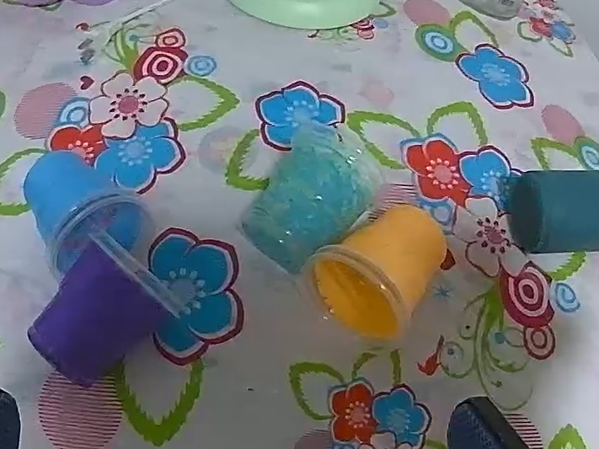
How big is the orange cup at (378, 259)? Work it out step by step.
Physical size ~ 9.1 cm
Edges: (341, 324), (410, 205)
Apparent size = sqrt((410 - 341)**2 + (324 - 205)**2) = 138 px
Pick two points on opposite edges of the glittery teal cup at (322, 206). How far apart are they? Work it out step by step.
Physical size ~ 6.3 cm
Edges: (271, 174), (353, 226)
Apparent size = sqrt((353 - 271)**2 + (226 - 174)**2) = 97 px
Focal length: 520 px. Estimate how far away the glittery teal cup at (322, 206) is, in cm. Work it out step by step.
Distance from the camera = focal length * physical size / apparent size = 520 * 6.3 / 97 = 33.8 cm
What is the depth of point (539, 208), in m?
0.332
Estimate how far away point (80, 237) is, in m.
0.307
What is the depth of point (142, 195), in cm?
38.8
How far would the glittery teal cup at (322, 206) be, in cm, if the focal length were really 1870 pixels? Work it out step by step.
Distance from the camera = focal length * physical size / apparent size = 1870 * 6.3 / 97 = 121.5 cm
